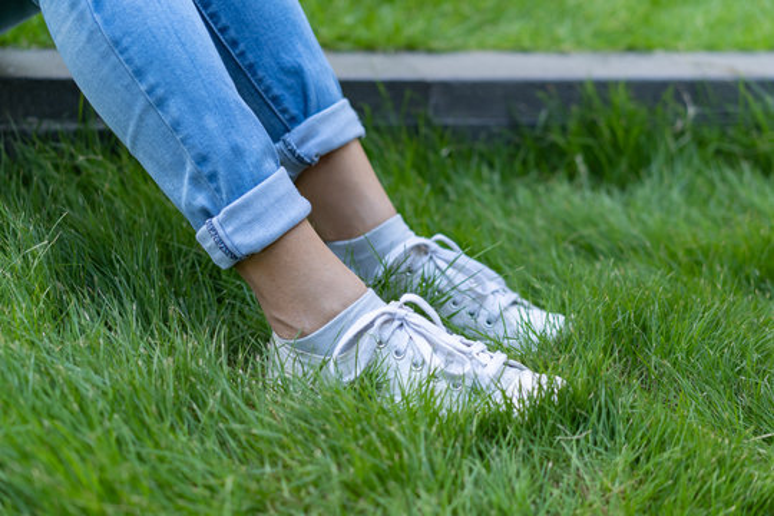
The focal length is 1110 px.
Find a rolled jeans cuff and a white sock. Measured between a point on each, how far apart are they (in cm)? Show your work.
Rolled jeans cuff: pixel (254, 221), depth ≈ 92.4 cm
White sock: pixel (336, 326), depth ≈ 96.4 cm
Difference across the image ≈ 11.2 cm
Depth difference = 96.4 - 92.4 = 4.0 cm
Total distance = √(difference across the image² + depth difference²) = √(11.2² + 4.0²) = 11.9 cm
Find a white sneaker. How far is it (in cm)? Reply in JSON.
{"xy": [414, 360], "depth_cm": 96.3}
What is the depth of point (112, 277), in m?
1.057
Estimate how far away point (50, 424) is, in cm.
83.0
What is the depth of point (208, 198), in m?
0.922
